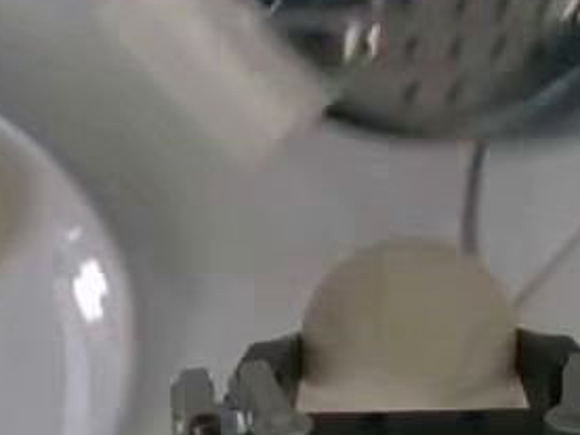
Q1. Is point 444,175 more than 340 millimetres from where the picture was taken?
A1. Yes.

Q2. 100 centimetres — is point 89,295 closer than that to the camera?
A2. Yes.

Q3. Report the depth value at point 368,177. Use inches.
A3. 19

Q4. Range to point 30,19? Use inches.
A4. 17

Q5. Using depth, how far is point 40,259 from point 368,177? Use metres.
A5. 0.21

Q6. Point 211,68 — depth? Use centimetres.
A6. 26

